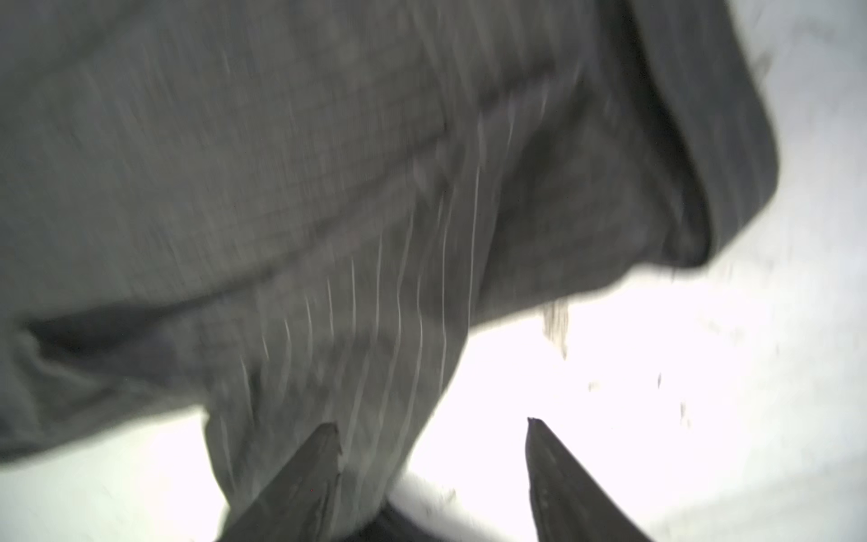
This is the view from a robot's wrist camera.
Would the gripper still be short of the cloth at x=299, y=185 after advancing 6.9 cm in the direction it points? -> yes
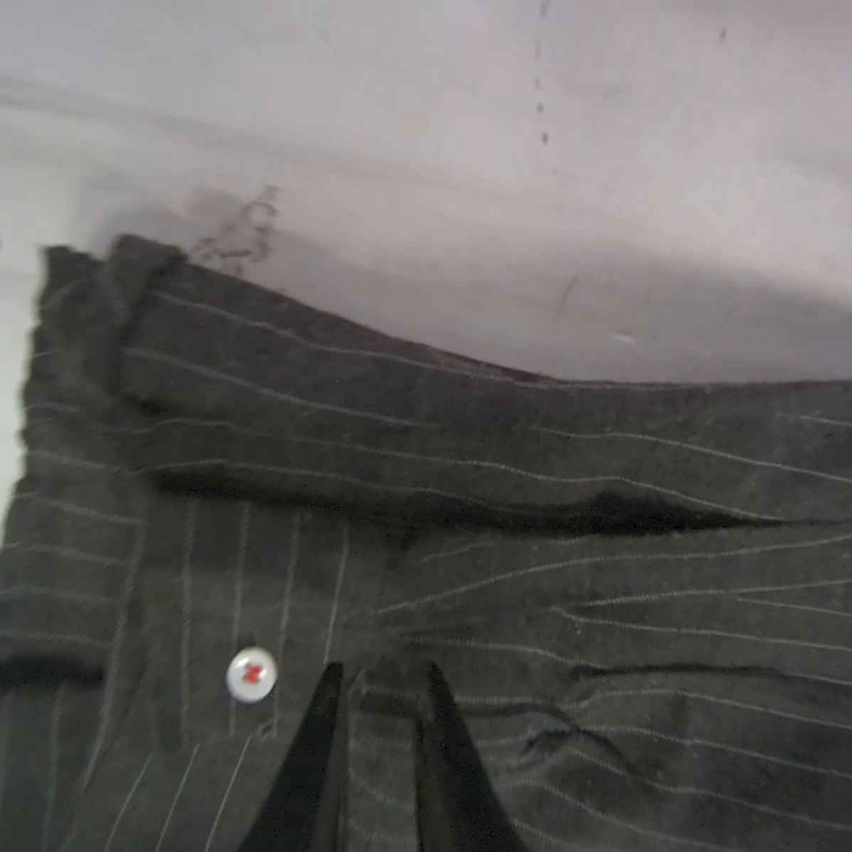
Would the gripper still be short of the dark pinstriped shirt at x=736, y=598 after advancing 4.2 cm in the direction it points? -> no
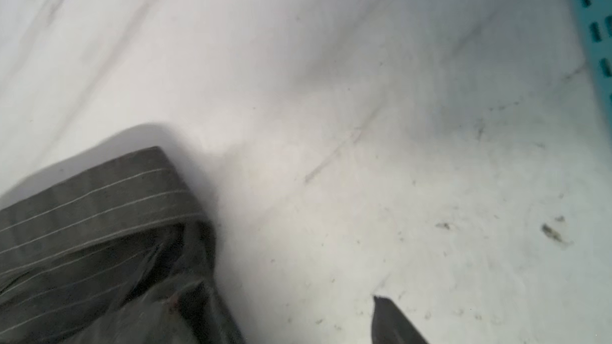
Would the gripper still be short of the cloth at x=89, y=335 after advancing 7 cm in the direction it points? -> no
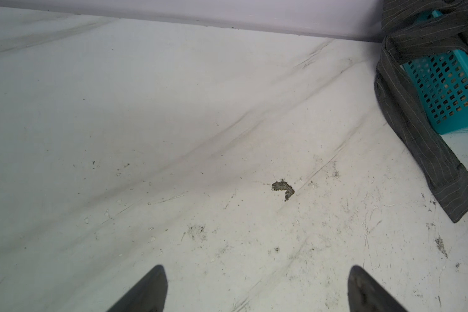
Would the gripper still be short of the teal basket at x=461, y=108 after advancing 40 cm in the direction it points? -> no
